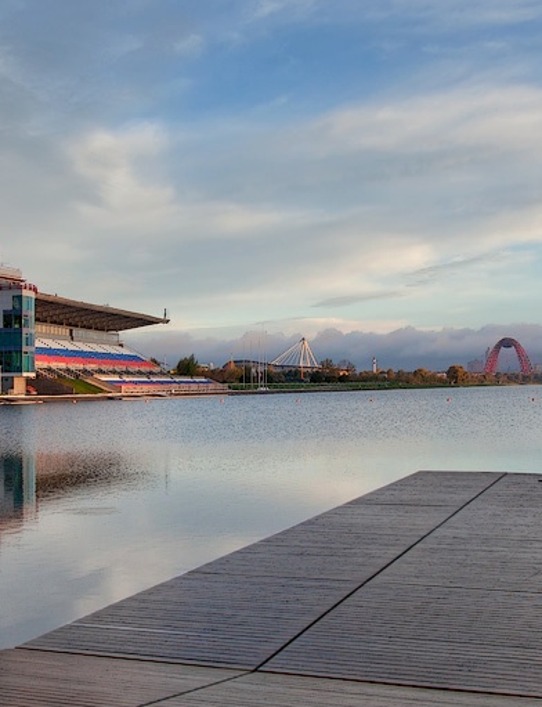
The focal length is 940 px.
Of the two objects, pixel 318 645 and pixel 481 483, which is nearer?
pixel 318 645

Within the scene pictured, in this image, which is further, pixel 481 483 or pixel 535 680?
pixel 481 483

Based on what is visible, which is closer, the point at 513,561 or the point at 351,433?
the point at 513,561

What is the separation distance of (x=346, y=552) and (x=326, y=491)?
11.0 meters

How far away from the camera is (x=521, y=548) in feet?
48.3

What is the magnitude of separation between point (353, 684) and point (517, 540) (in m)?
7.99

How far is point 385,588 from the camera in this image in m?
11.8

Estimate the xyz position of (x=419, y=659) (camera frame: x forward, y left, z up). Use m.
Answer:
(8.88, -1.37, -2.79)

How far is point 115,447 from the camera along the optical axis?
137ft

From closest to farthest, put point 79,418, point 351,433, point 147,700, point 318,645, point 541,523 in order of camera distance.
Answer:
1. point 147,700
2. point 318,645
3. point 541,523
4. point 351,433
5. point 79,418

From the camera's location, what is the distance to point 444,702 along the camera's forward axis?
7.68 m

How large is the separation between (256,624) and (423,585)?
107 inches

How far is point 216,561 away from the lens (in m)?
13.9

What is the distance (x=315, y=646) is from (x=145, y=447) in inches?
1293

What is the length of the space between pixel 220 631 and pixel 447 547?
5794 millimetres

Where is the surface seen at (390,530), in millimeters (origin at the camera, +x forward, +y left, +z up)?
(16438, -2055, -3023)

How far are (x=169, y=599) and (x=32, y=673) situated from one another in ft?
10.2

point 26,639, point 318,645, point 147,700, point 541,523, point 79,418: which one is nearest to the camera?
point 147,700

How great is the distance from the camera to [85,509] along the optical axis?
2265 cm

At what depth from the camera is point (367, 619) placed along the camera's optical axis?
10352 mm

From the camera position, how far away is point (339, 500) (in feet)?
77.6

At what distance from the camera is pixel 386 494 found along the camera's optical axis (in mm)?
21698

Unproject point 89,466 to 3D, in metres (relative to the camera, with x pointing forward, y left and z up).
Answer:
(33.10, 6.27, -3.89)
